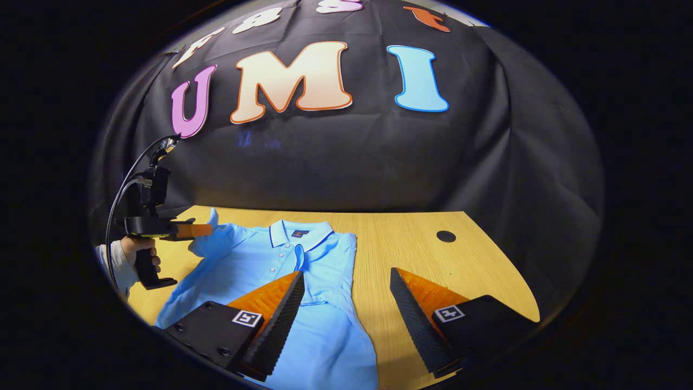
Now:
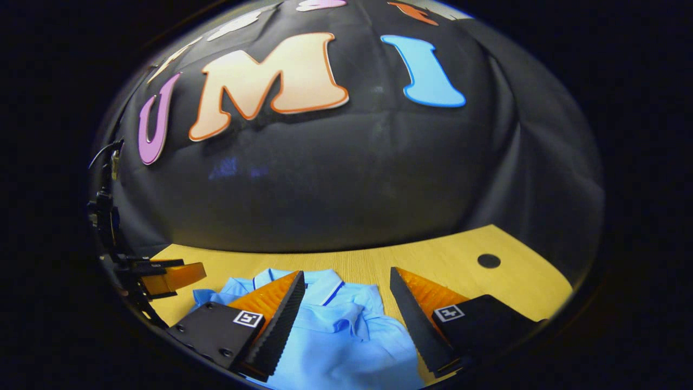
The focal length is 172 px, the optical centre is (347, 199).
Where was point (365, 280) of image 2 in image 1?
[349, 231]
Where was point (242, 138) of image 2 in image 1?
[273, 125]
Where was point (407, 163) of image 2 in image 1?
[390, 152]
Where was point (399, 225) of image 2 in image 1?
[381, 197]
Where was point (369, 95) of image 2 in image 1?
[368, 100]
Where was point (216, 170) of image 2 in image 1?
[250, 147]
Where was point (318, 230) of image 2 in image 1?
[320, 194]
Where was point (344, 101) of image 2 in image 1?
[348, 104]
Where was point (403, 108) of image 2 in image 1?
[393, 111]
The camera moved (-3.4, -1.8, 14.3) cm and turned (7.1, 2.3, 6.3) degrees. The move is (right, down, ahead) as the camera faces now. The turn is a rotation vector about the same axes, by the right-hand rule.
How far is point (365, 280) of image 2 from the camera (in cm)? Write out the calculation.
In image 1: (349, 231)
Lens distortion: too large to triangulate
Estimated depth ≈ 27.8 cm
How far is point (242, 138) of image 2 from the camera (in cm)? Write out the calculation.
In image 1: (273, 125)
Lens distortion: too large to triangulate
Estimated depth ≈ 27.5 cm
